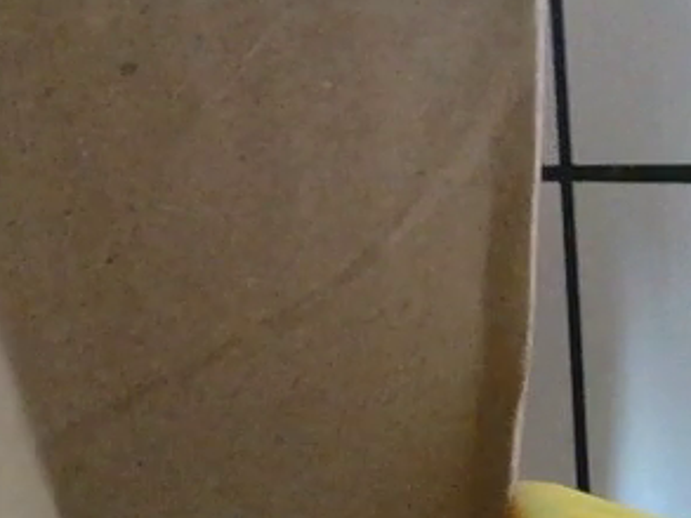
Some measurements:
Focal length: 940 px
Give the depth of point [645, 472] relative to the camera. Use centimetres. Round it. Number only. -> 21
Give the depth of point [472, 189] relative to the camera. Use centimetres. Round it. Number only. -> 8
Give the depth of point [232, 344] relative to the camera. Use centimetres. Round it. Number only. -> 8
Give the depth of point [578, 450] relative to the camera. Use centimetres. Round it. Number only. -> 22
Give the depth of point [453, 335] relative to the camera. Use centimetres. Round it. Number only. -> 8
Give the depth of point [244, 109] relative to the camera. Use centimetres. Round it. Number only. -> 7
